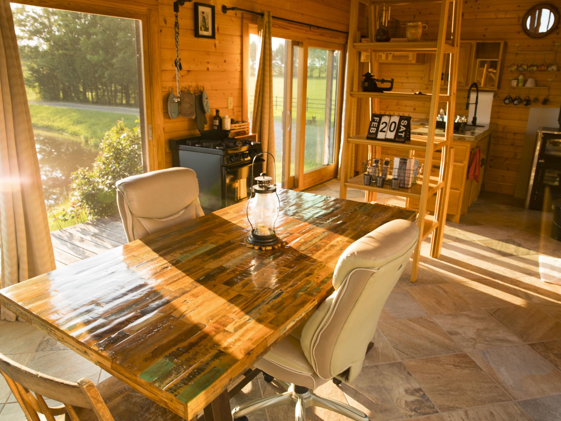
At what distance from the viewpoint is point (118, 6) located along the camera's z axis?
10.5 ft

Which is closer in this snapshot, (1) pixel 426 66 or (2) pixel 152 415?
(2) pixel 152 415

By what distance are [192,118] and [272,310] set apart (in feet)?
9.46

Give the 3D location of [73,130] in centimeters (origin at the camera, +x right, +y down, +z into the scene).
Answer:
(-155, -60, 319)

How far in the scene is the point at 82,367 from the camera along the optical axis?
7.86ft

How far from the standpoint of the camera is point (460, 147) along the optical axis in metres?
4.64

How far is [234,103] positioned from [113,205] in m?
1.73

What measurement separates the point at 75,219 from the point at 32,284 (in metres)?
1.89

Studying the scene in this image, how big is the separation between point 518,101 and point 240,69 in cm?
385

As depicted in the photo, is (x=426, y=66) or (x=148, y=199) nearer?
(x=148, y=199)

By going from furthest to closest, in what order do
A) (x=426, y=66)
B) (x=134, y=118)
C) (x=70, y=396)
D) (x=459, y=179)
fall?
(x=426, y=66)
(x=459, y=179)
(x=134, y=118)
(x=70, y=396)

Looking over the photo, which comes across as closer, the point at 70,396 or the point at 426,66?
the point at 70,396

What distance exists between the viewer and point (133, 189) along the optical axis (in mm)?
2203

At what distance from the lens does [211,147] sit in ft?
12.2

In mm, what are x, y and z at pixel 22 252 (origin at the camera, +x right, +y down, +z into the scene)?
(-1641, 266, 2714)

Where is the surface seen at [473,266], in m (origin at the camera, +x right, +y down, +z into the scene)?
(1.73, 0.50, 3.88)

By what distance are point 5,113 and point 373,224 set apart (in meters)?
2.25

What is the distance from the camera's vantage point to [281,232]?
88.9 inches

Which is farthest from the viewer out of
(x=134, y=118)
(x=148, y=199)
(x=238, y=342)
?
(x=134, y=118)

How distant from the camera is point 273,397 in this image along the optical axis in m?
2.06

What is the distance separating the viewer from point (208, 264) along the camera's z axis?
6.07 ft

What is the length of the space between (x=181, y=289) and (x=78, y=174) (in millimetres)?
2119

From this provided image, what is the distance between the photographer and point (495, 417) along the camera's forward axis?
7.05 ft
